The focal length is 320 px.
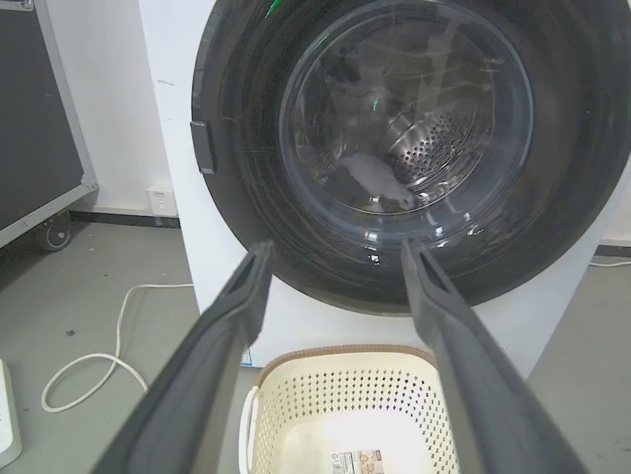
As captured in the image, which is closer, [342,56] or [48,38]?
[342,56]

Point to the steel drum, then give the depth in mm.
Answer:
(436,144), 423 mm

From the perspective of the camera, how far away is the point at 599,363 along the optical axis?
652mm

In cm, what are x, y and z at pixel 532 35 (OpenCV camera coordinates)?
(21.8, -20.3, 29.2)

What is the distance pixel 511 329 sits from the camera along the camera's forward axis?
51.1cm

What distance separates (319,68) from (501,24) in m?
0.200

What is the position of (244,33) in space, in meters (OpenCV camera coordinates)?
(-0.074, -0.213, 0.334)

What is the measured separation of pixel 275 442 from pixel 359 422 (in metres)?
0.148

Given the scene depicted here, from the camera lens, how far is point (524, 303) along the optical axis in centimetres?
48.1

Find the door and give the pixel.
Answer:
(580, 131)

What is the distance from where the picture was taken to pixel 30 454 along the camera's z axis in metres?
0.543

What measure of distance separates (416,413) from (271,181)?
0.455 m

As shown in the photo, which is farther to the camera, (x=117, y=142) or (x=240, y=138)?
(x=117, y=142)

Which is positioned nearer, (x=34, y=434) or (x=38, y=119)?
(x=34, y=434)

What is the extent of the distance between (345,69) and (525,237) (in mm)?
304

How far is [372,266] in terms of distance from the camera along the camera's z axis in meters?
0.447

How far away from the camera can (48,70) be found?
35.47 inches

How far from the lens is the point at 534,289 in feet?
1.526

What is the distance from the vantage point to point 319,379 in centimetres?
54.2
